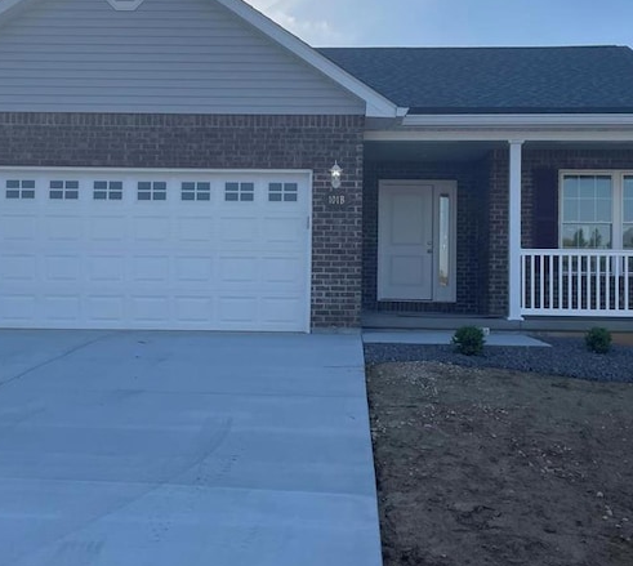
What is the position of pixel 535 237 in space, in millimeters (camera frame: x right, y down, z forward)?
(3553, -735, 10213)

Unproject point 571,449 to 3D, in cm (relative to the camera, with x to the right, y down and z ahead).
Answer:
(182, 118, 456)

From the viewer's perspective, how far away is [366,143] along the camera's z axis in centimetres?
987

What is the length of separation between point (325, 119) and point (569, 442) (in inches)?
222

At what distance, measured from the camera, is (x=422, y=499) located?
3.72 metres

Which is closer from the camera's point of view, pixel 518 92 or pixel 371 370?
pixel 371 370

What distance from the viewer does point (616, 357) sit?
7749 millimetres

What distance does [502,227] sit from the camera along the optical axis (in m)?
10.1

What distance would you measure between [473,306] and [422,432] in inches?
271

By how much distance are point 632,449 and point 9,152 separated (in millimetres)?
8419

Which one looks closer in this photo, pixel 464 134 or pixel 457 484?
pixel 457 484

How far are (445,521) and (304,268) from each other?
5.71 meters

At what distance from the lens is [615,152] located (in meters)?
10.2

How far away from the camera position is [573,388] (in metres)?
6.22

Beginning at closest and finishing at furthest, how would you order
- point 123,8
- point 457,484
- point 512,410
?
1. point 457,484
2. point 512,410
3. point 123,8

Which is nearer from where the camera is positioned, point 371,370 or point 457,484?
point 457,484

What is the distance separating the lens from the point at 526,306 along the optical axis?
9516 millimetres

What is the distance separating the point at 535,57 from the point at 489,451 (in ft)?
33.9

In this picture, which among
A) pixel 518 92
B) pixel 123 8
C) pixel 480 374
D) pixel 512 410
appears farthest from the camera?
pixel 518 92

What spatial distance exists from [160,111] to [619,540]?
764 cm

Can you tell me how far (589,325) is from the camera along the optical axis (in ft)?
30.2

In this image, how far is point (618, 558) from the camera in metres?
3.11

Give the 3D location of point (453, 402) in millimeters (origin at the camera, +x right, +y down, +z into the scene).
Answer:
(1181, 1033, 5517)
